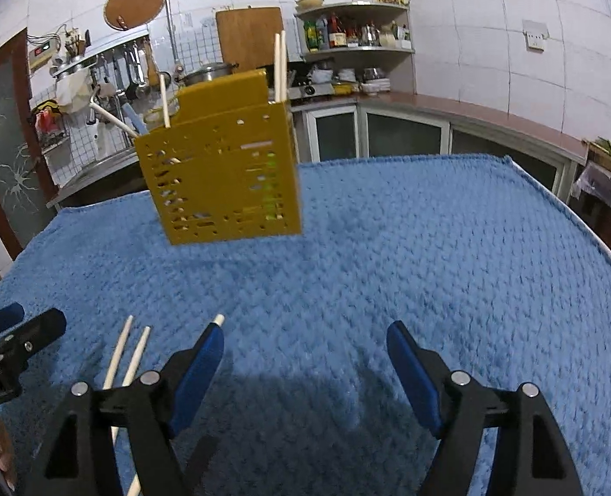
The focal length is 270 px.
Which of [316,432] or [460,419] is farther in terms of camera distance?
[316,432]

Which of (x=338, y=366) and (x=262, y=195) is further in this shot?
(x=262, y=195)

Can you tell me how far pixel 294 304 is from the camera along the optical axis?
0.632 feet

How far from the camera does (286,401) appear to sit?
13.3 centimetres

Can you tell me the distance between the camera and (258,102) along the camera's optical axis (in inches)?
10.02

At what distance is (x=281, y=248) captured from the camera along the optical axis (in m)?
0.249

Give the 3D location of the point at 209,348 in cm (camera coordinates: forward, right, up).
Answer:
(9.3, -3.7, -3.9)

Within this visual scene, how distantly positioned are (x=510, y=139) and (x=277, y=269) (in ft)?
2.947

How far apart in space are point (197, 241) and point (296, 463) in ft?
0.772

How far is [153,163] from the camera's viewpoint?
219 millimetres

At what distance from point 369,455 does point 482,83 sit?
1653mm

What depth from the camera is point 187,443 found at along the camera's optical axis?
4.36 inches

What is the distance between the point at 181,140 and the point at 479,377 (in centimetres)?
29.2

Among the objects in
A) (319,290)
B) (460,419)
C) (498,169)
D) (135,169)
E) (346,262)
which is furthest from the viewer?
(135,169)

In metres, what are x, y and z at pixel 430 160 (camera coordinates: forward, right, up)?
(0.399, 0.211, 0.149)

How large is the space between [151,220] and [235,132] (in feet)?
0.706

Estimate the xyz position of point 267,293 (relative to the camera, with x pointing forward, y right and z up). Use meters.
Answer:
(0.204, -0.029, -0.035)

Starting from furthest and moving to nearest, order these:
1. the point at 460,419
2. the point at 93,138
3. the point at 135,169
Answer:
the point at 93,138 → the point at 135,169 → the point at 460,419

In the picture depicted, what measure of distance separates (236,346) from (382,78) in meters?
1.884

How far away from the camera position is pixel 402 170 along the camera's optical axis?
37.3 centimetres

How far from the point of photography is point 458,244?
0.224 metres

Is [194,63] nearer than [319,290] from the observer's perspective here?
No

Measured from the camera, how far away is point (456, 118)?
793 millimetres
